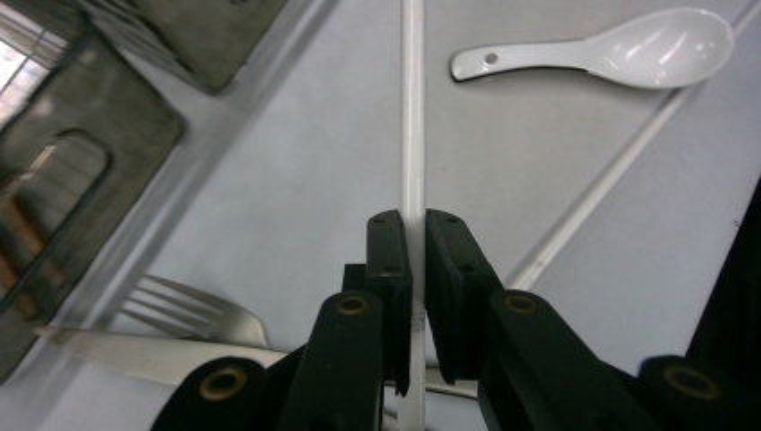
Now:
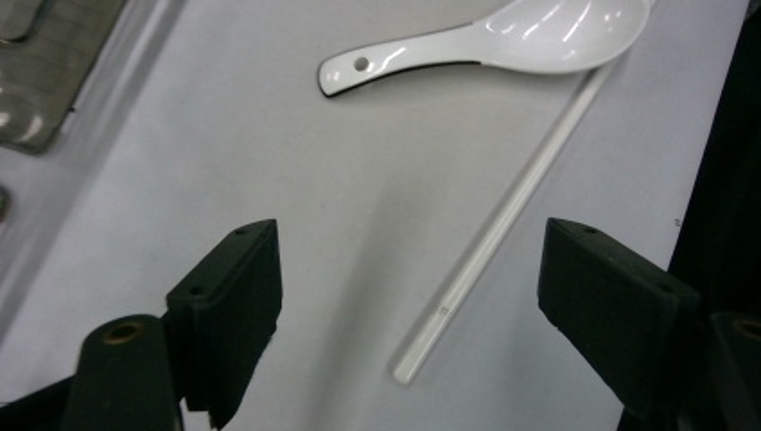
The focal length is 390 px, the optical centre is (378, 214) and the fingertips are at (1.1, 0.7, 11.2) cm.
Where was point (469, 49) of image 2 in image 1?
[579, 59]
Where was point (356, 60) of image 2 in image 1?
[488, 54]
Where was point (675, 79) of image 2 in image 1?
[744, 107]
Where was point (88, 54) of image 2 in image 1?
[264, 22]
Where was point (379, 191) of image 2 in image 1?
[491, 163]
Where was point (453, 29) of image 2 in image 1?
[568, 42]
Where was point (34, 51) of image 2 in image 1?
[227, 12]
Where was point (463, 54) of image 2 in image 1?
[575, 62]
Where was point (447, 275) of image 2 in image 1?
[541, 239]
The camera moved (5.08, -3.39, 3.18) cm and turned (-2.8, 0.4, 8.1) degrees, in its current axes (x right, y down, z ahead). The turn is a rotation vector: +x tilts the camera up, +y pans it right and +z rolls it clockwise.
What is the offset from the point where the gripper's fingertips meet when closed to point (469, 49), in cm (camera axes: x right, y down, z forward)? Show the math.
In image 1: (579, 59)
Lens distortion: small
Without the rotation = (579, 59) rotated by (2.8, -0.4, -8.1) degrees = (554, 10)
Shift in x = 554 - 469 = 85 px
Pixels from centre = 554 - 378 = 176 px
Depth = (focal length * move right - pixels from centre * move ahead) / shift = (390 * 5.08 - 176 * 3.18) / 85 = (1981.2 - 559.68) / 85 = 1421.52 / 85 = 16.7 cm
Right of the camera = (x - centre x) * depth / focal length = (469 - 378) * 16.7 / 390 = 3.9 cm
Down from the camera = (y - centre y) * depth / focal length = (49 - 214) * 16.7 / 390 = -7.1 cm
Offset = (right, down, depth) - fingertips = (3.9, -7.1, 16.7) - (1.1, 0.7, 11.2) = (2.8, -7.8, 5.5) cm
Between the fingers? no
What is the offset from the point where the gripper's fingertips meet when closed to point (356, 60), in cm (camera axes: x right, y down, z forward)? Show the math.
In image 1: (488, 54)
Lens distortion: small
Without the rotation = (488, 54) rotated by (2.8, -0.4, -8.1) degrees = (462, 17)
Shift in x = 462 - 356 = 106 px
Pixels from centre = 462 - 378 = 84 px
Depth = (focal length * move right - pixels from centre * move ahead) / shift = (390 * 5.08 - 84 * 3.18) / 106 = (1981.2 - 267.12) / 106 = 1714.08 / 106 = 16.2 cm
Right of the camera = (x - centre x) * depth / focal length = (356 - 378) * 16.2 / 390 = -0.9 cm
Down from the camera = (y - centre y) * depth / focal length = (60 - 214) * 16.2 / 390 = -6.4 cm
Offset = (right, down, depth) - fingertips = (-0.9, -6.4, 16.2) - (1.1, 0.7, 11.2) = (-2.0, -7.1, 5.0) cm
Between the fingers? no
